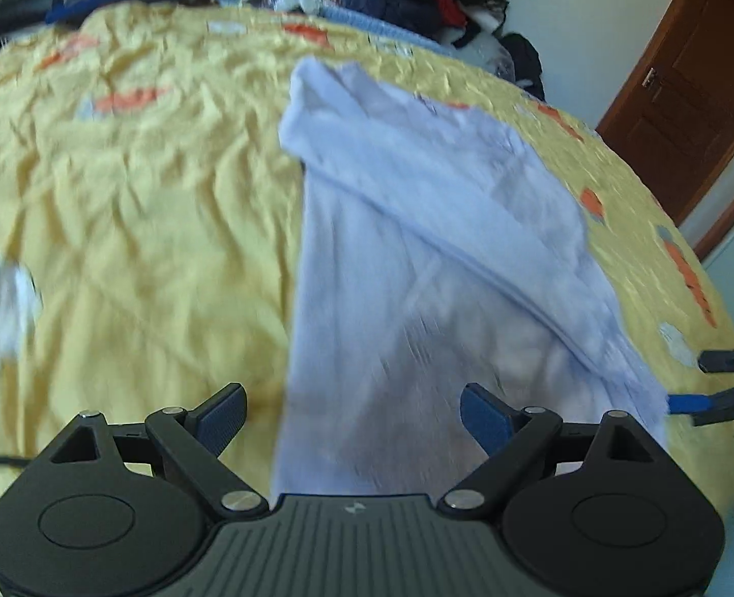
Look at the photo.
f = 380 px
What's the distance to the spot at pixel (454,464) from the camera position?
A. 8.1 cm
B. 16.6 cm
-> B. 16.6 cm
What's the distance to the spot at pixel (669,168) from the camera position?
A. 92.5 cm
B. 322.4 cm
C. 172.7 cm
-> C. 172.7 cm
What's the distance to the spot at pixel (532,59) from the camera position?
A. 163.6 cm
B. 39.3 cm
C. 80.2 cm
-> A. 163.6 cm
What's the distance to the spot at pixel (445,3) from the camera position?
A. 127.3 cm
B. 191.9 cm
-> A. 127.3 cm
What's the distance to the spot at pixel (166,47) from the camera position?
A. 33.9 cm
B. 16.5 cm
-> A. 33.9 cm
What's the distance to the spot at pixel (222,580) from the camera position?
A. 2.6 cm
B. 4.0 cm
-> B. 4.0 cm
